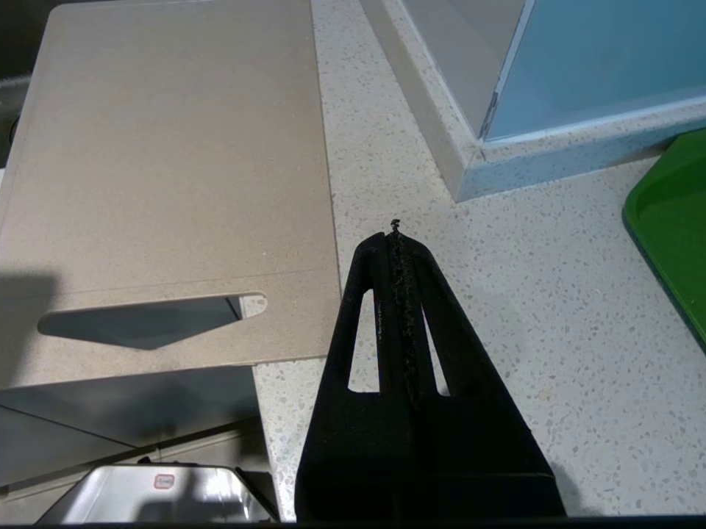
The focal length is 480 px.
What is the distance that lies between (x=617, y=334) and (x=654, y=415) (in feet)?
0.168

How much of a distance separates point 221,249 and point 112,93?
203 mm

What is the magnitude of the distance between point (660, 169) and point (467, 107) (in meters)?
0.156

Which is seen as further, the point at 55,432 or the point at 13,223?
the point at 55,432

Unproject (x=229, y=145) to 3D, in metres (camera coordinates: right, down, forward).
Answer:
(-0.101, -0.097, 0.387)

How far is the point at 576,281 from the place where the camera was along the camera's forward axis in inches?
12.87

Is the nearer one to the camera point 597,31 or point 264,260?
point 597,31

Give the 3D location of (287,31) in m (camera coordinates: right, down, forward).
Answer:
(-0.064, -0.225, 0.457)

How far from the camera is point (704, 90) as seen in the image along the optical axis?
0.348 meters

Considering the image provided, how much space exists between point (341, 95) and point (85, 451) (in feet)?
2.703

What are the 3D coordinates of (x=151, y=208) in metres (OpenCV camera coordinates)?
(-0.153, -0.043, 0.357)

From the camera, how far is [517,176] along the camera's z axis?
36.2cm

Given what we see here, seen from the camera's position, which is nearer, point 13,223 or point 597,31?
point 597,31

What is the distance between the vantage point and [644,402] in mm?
277

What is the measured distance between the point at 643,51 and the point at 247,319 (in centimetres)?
29.8

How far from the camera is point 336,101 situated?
420 mm

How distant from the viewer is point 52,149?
39.0cm

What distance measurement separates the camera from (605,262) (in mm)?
336

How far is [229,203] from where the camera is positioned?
359mm

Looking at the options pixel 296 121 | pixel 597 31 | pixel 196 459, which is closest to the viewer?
pixel 597 31

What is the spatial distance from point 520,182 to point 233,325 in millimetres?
239

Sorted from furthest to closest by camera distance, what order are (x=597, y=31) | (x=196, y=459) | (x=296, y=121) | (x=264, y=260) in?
(x=196, y=459), (x=296, y=121), (x=264, y=260), (x=597, y=31)

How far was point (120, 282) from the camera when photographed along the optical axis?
32.5cm
